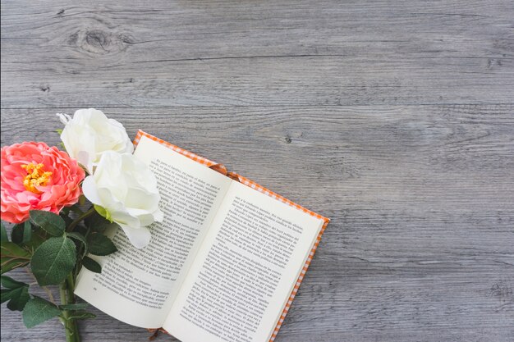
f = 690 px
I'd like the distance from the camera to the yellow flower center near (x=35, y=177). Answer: 73.4 cm
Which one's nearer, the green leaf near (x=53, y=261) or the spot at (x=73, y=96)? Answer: The green leaf near (x=53, y=261)
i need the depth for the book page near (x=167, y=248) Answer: 82.9 cm
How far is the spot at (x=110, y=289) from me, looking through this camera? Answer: 82.5 cm
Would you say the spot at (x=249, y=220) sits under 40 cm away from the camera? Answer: Nope
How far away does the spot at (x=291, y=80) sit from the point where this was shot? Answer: 86.8 cm
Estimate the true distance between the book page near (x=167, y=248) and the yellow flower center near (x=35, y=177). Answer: 18.1 cm
